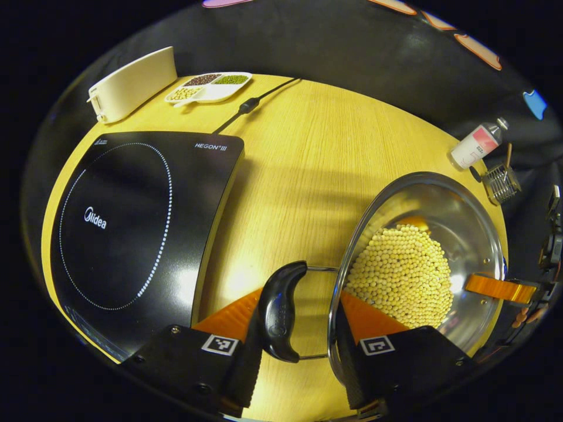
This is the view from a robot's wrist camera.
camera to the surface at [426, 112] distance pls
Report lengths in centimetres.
27.7 centimeters
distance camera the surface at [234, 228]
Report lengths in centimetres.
18.0 centimeters
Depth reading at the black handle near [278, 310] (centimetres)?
10.0 centimeters
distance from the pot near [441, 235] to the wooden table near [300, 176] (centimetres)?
20.5 centimeters
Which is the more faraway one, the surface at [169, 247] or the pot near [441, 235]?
The pot near [441, 235]
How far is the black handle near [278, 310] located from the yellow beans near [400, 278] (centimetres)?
14.8 centimeters
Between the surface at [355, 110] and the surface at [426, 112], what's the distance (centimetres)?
21.5 centimeters
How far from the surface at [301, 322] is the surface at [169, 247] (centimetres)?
14.1 centimeters
